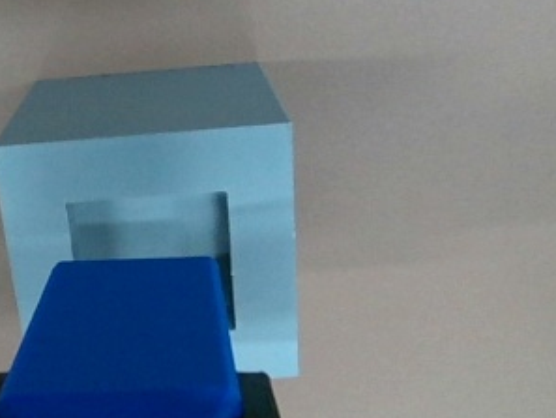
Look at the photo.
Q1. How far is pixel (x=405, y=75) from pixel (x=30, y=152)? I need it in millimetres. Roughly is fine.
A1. 157

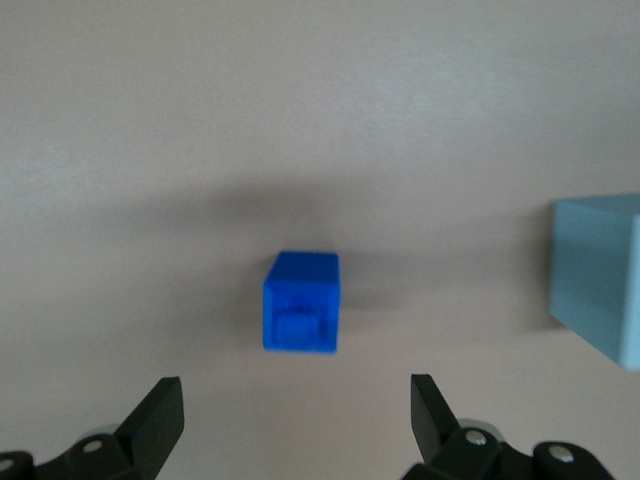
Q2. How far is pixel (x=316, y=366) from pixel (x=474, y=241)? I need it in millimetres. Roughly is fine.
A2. 161

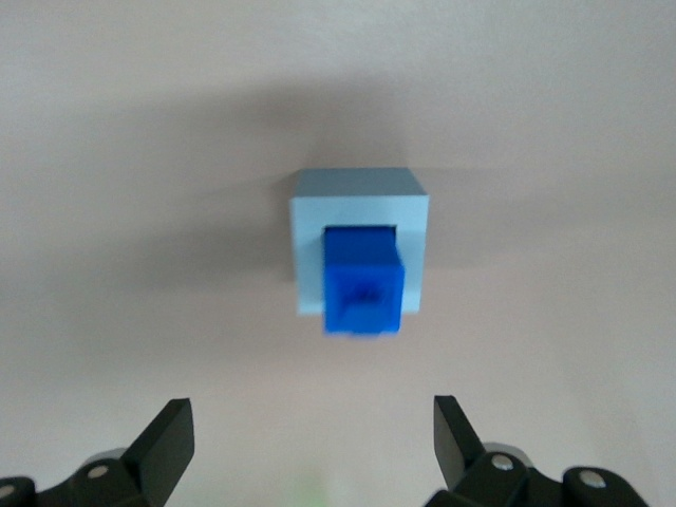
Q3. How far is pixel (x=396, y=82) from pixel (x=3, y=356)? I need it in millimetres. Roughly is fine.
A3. 459

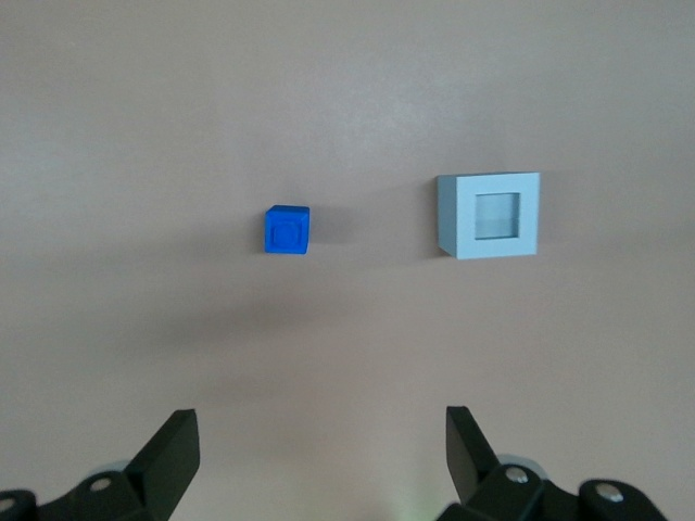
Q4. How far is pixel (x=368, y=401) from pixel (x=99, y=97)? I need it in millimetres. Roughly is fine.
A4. 510

